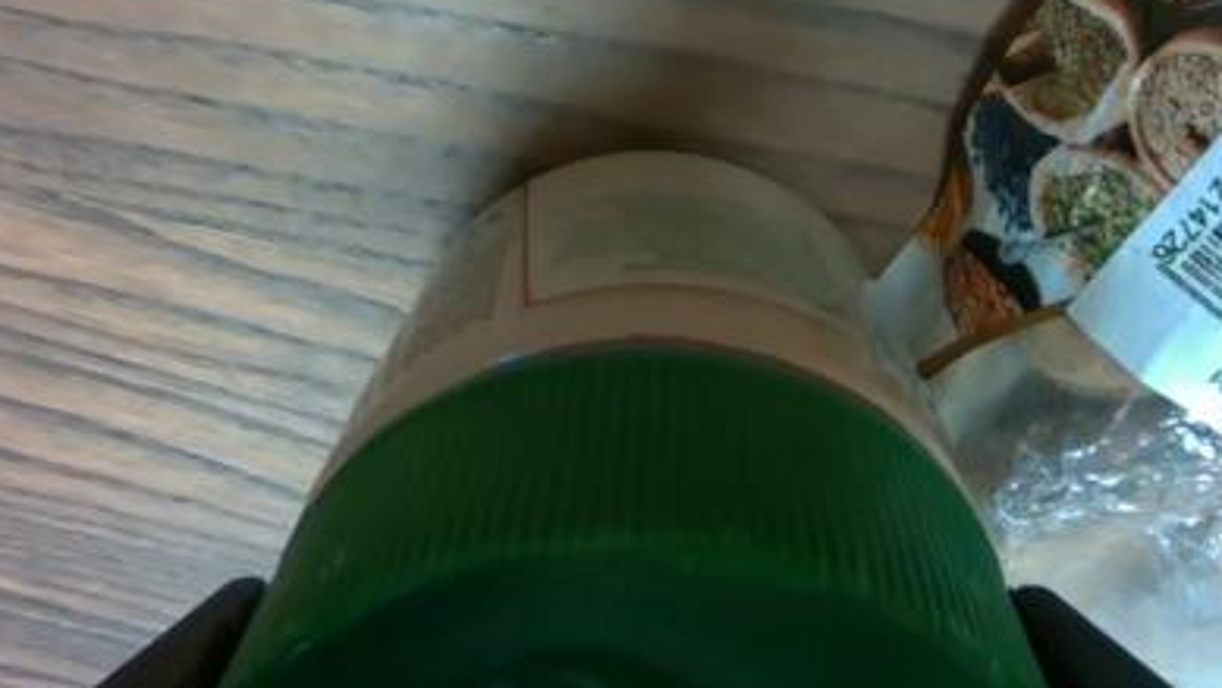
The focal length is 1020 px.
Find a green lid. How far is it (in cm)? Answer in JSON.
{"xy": [636, 617], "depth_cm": 6.8}
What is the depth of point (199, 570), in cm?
16.7
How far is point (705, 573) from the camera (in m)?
0.07
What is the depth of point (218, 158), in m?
0.14
